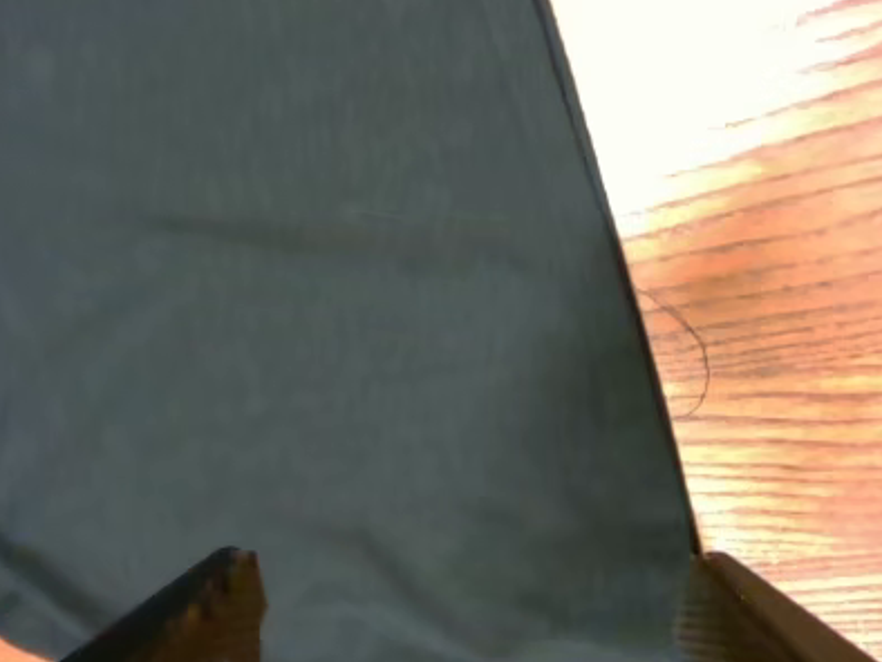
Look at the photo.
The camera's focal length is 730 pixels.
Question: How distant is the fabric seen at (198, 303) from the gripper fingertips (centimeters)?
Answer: 25.7 cm

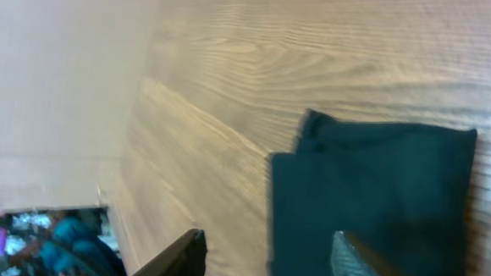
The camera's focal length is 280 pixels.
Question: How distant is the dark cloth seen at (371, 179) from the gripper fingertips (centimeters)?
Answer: 15.3 cm

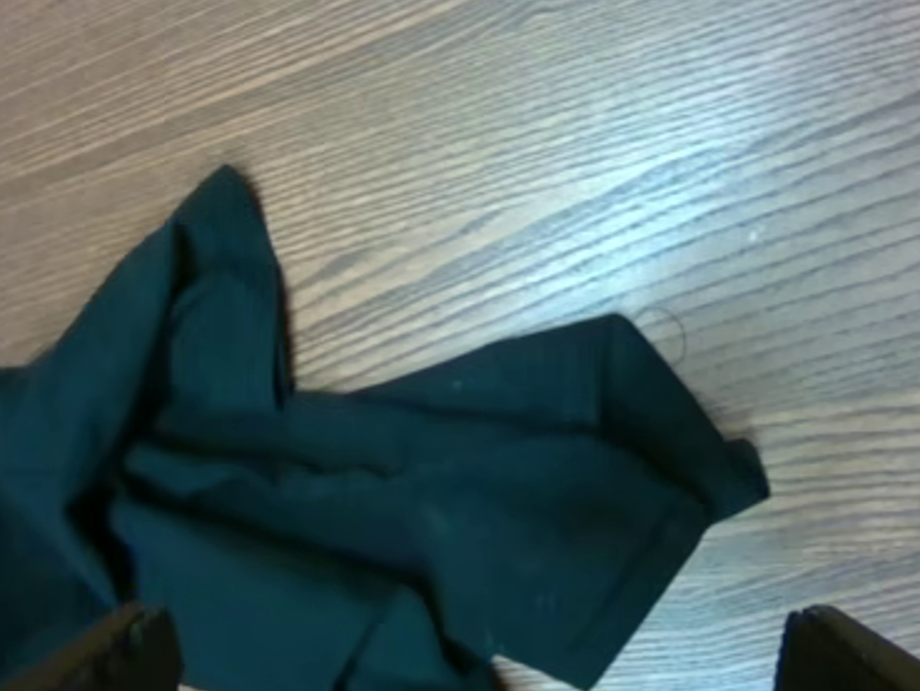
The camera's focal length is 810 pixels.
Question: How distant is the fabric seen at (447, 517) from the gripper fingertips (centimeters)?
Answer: 30.6 cm

